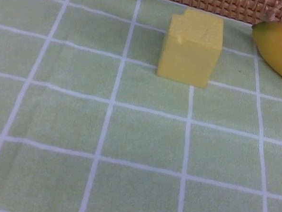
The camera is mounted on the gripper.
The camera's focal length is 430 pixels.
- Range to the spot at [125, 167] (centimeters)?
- 23.0 centimeters from the camera.
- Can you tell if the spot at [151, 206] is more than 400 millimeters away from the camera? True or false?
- false
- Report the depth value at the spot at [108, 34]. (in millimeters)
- Its depth is about 297 millimeters.
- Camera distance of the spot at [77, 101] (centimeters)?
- About 25.2 centimeters from the camera.
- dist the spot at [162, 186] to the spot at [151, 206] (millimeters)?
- Straight line: 13 millimeters.
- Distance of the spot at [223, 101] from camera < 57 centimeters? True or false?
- true
